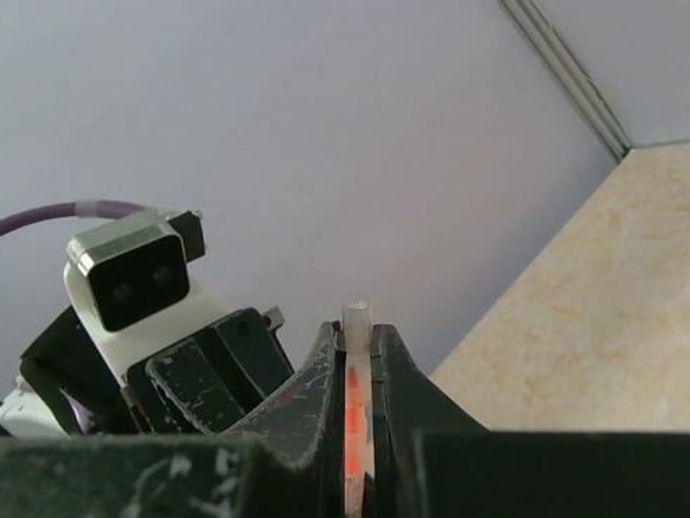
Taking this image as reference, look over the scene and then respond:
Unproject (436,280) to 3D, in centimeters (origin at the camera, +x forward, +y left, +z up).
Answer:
(87.7, -14.8, -3.5)

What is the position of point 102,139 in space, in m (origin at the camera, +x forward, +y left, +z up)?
(0.749, 0.324, 0.159)

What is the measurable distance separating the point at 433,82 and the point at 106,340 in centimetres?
71.9

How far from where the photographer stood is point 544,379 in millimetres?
624

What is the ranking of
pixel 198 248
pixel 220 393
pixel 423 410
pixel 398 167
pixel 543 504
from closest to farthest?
pixel 543 504
pixel 423 410
pixel 220 393
pixel 198 248
pixel 398 167

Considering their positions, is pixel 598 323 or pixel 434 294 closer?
pixel 598 323

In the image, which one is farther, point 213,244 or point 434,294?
point 434,294

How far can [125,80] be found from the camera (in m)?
0.749

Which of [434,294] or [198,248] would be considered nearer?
[198,248]

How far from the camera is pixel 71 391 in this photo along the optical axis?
0.985 ft

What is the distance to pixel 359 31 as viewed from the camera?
0.814 metres

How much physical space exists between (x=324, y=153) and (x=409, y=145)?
5.32 inches

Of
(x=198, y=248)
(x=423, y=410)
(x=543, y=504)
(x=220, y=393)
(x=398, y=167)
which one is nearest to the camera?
(x=543, y=504)

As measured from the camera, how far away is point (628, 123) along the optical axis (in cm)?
89.2

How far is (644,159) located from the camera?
0.821 meters

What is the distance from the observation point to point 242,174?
794 mm

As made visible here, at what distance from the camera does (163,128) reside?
0.765m

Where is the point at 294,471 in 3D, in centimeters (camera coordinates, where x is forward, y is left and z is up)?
(4.1, 0.4, -1.6)

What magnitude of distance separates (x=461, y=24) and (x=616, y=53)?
0.794 feet

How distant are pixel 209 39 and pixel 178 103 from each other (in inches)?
3.89

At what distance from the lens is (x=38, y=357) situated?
29.3 centimetres

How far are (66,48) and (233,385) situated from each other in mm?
672

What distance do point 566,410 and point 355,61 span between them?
0.566 m
